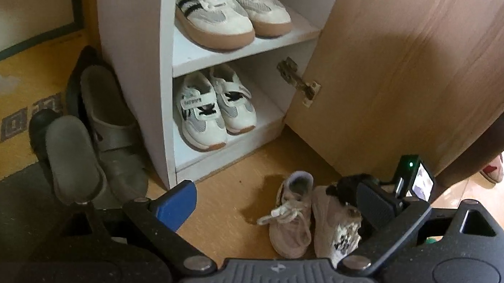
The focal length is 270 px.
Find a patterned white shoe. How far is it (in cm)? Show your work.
Location: (204, 131)
Endpoints: (181, 118), (218, 107)
Span in the image = √((218 - 181)² + (118 - 107)²) = 39 px
Real span ≈ 7.2 cm
Depth = focal length × real span / span in the image = 270 × 7.2 / 39 = 49.8 cm
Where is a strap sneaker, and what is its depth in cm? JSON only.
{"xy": [270, 18], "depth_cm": 35.5}
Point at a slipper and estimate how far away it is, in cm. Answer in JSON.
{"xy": [113, 124], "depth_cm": 42.1}
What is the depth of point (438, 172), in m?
0.389
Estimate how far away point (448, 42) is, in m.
0.302
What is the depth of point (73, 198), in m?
0.355
